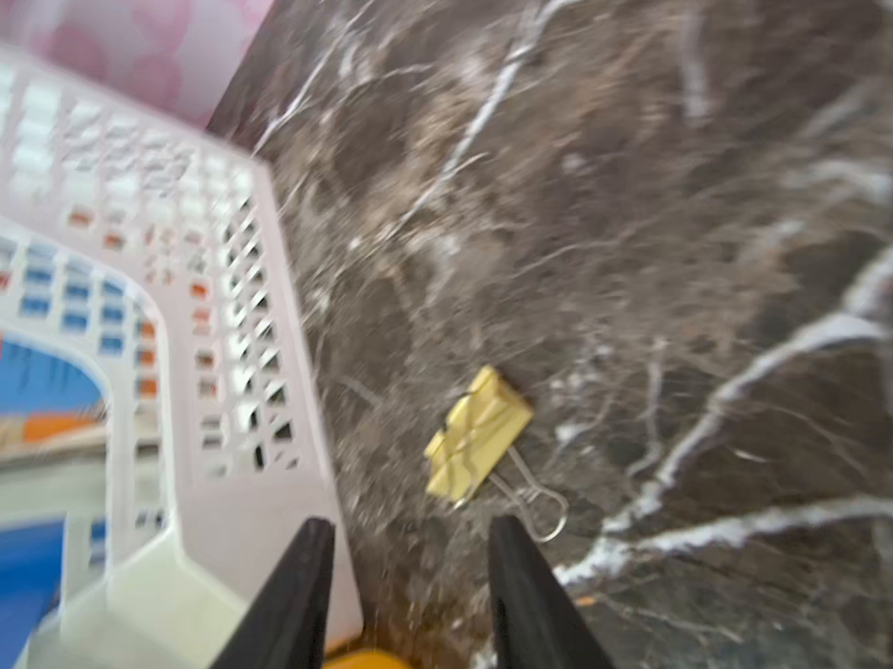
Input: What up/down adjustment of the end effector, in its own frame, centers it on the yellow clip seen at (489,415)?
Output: 3.1 cm down
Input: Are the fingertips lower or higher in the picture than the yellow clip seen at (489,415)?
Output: lower
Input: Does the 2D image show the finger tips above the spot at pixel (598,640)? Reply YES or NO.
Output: YES
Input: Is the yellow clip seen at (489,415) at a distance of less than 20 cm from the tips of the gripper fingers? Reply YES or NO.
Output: YES
